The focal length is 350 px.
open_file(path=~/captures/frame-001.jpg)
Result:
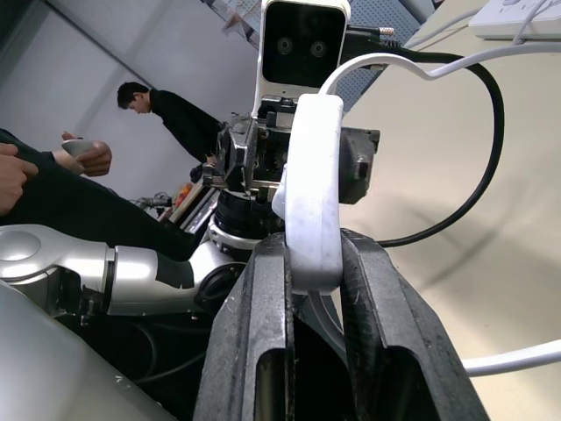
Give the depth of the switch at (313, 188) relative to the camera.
~88 millimeters

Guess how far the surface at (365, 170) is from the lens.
~117 millimeters

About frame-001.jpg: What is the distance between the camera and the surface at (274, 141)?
~175 millimeters

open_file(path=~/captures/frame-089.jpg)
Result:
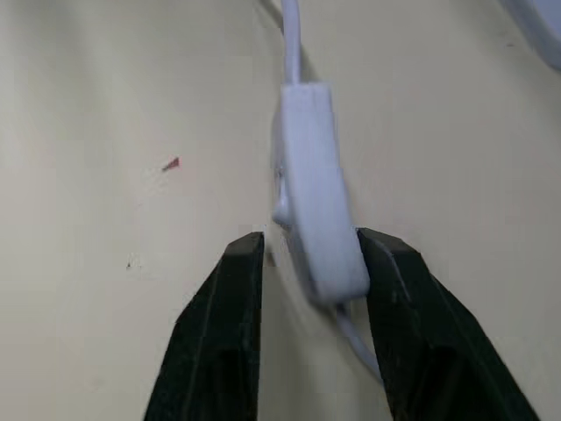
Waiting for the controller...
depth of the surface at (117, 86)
~134 millimeters

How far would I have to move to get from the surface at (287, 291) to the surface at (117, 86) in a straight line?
~103 millimeters

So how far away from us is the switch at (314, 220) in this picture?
~81 millimeters

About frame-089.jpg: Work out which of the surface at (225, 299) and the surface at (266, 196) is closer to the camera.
the surface at (225, 299)

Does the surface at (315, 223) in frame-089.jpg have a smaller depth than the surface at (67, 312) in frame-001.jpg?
yes

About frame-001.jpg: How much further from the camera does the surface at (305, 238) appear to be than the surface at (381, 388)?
~22 millimeters

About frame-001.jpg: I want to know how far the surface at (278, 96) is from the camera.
~197 millimeters

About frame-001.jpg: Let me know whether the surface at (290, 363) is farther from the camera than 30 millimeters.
yes

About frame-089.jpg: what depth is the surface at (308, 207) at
~81 millimeters

